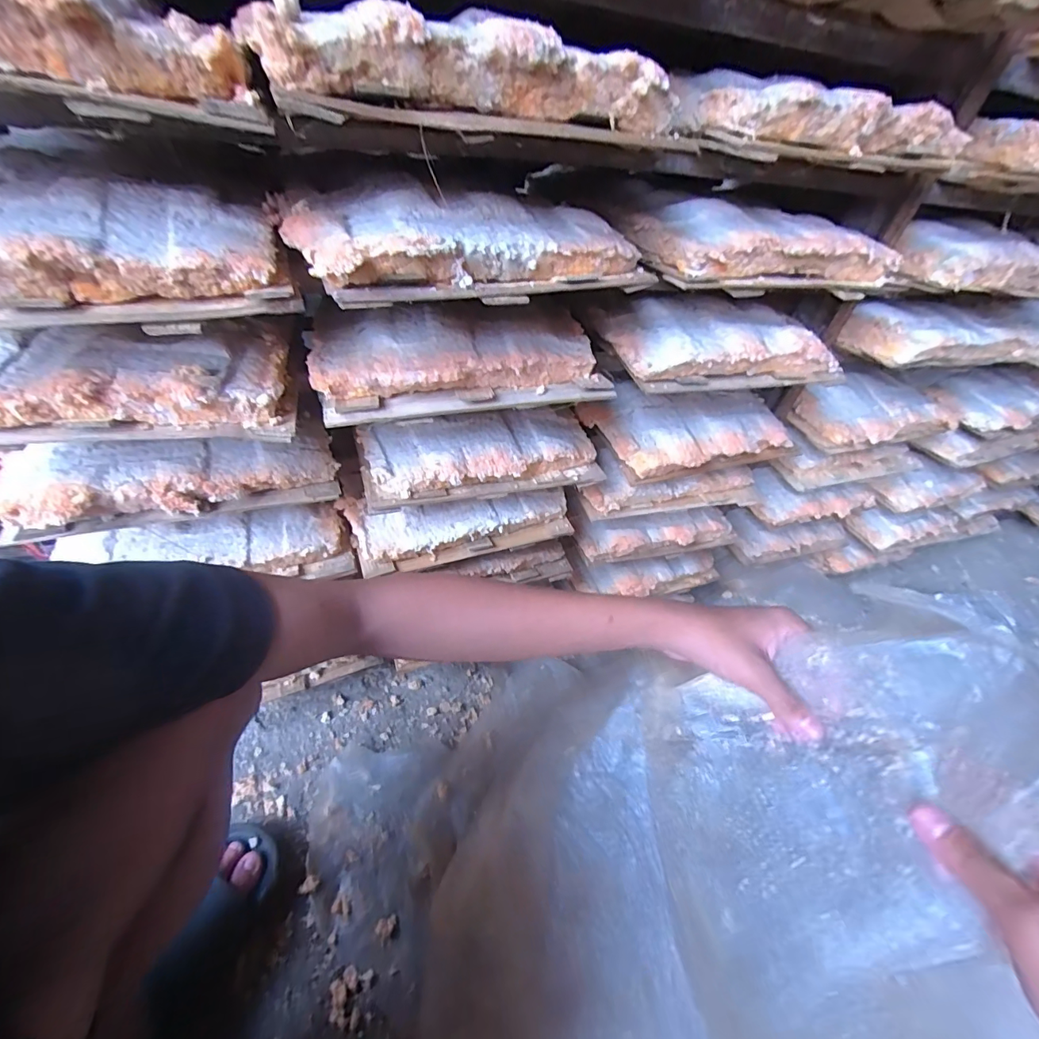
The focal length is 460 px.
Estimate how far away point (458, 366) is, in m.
0.341
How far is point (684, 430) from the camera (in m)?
0.487
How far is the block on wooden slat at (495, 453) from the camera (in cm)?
44.3
